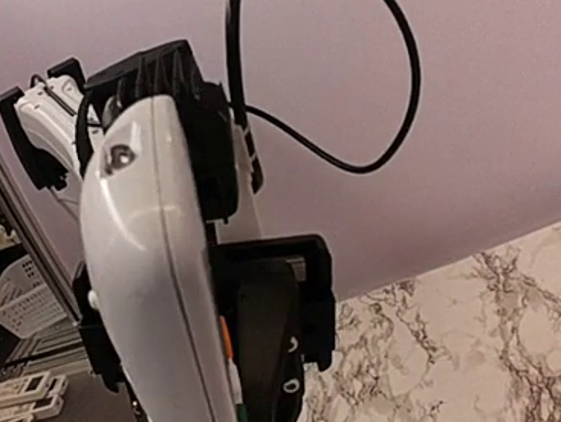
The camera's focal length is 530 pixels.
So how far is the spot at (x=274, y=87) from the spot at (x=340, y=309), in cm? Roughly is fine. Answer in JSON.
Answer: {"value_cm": 32}
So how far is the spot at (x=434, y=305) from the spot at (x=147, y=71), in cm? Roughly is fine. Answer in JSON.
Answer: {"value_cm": 58}
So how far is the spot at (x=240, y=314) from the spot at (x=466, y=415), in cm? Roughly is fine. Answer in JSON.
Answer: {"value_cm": 40}
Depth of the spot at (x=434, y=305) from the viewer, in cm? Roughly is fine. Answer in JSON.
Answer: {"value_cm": 65}
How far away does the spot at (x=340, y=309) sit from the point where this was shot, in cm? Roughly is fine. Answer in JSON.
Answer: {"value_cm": 73}
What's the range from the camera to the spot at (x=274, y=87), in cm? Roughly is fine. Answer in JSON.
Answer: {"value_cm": 69}
